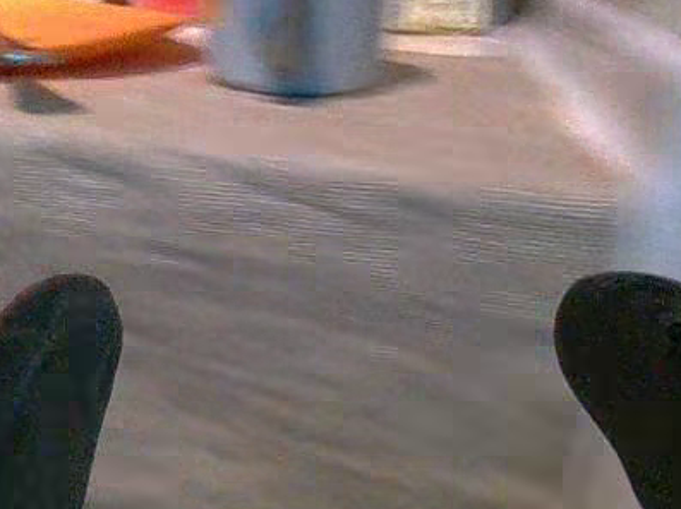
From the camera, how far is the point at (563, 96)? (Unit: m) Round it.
Close to 0.28 m.
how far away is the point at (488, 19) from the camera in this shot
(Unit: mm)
The depth is 524 mm.
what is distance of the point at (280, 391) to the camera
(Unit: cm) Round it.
Estimated at 23 cm.
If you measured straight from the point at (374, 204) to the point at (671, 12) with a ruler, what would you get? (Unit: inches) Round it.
Roughly 4 in in a straight line.
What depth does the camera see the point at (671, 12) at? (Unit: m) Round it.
The camera is 0.20 m from the point at (671, 12).
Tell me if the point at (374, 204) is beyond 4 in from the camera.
Yes
